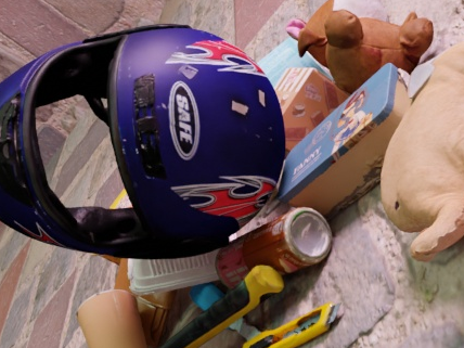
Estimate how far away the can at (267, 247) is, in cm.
103.4
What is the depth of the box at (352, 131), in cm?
100.7
